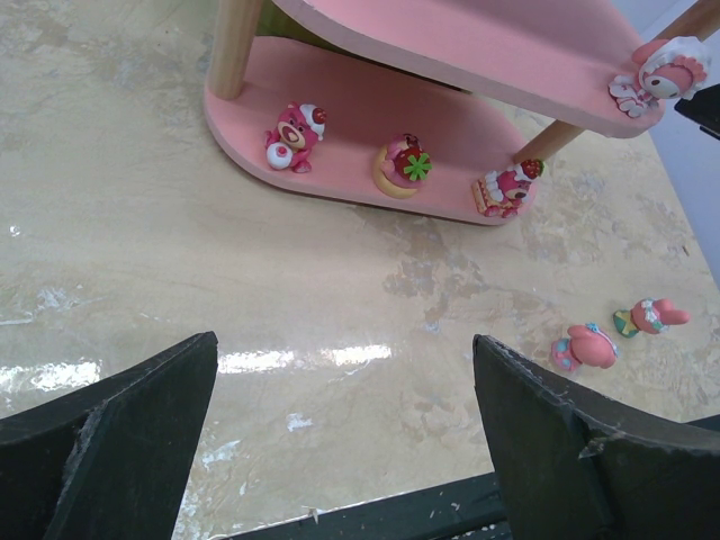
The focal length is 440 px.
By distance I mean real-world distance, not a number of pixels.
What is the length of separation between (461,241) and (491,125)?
0.168m

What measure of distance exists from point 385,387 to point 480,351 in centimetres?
26.3

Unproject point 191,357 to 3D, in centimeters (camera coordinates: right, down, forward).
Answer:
(-5.1, 2.4, 12.8)

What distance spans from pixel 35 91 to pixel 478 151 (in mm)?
437

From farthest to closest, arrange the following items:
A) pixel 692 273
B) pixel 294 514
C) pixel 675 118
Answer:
pixel 675 118 → pixel 692 273 → pixel 294 514

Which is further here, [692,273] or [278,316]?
[692,273]

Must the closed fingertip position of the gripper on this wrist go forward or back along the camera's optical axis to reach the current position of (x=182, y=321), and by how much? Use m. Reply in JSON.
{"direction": "forward", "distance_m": 0.192}

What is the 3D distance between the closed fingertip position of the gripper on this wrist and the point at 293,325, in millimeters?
236

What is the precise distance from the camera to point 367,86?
1.588 feet

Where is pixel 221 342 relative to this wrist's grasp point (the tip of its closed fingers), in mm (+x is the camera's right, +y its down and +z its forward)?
(-108, 30, 198)

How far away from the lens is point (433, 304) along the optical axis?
0.446 metres

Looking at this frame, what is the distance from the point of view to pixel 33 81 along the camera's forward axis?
1.182ft

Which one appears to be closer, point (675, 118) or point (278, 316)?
point (278, 316)

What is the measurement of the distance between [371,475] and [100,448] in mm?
309

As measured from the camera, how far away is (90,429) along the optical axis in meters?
0.080

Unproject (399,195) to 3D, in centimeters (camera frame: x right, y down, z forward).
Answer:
(3.2, -7.7, 43.4)

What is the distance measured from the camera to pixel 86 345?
307mm

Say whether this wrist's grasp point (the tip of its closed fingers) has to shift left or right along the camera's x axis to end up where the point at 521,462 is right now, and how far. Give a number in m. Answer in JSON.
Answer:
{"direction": "right", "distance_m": 0.045}

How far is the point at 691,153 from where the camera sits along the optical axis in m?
0.772

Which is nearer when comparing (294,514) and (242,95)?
(294,514)

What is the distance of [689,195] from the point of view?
2.529 feet

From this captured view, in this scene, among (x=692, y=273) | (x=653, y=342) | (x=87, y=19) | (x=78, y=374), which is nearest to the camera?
(x=78, y=374)

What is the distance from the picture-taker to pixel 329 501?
0.337 m

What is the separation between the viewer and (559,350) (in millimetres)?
483

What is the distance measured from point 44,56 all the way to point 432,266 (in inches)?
15.72

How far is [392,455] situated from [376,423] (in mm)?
29

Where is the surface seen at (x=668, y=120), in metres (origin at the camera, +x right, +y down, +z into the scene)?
(0.562, -0.284, 0.807)
